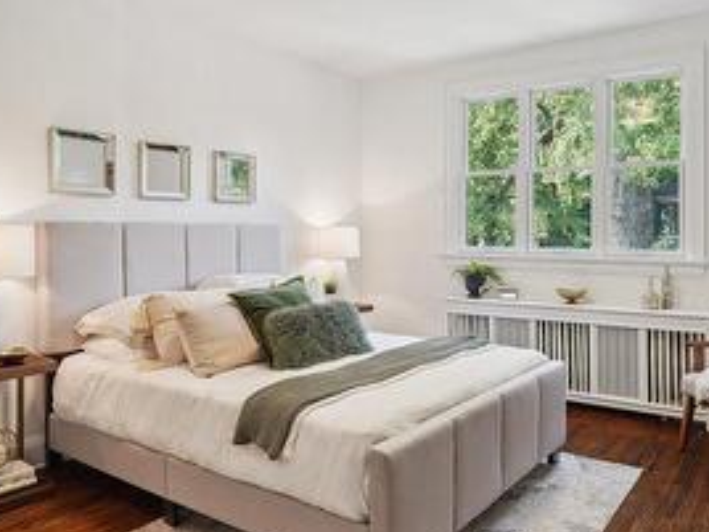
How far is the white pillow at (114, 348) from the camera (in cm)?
314.5
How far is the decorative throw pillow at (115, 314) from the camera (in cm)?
321.5
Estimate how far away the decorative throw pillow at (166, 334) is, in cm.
301.6
